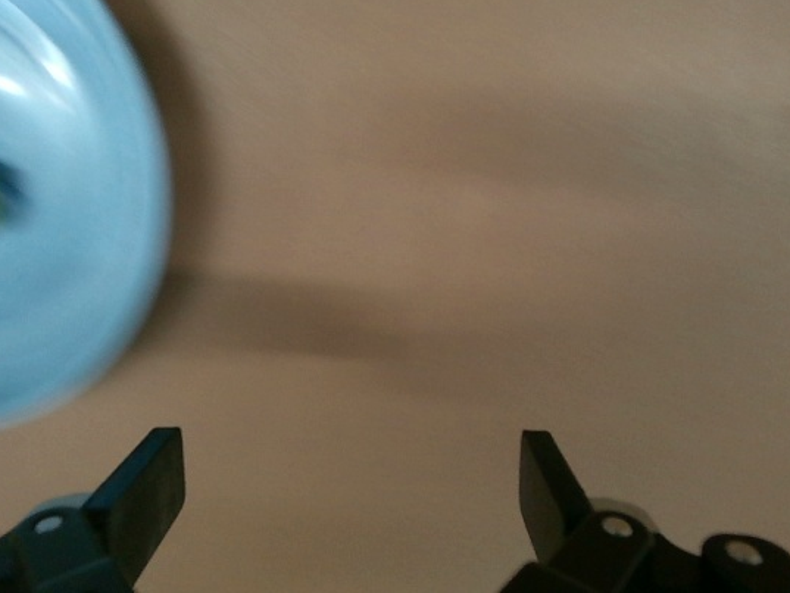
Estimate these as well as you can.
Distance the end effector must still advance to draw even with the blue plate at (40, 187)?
5.6 centimetres
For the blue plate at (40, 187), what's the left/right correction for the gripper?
Left 12.0 centimetres
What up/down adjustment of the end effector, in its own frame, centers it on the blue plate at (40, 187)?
Up 8.0 centimetres
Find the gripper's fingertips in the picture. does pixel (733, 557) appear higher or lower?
Lower
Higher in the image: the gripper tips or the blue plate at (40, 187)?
The blue plate at (40, 187)
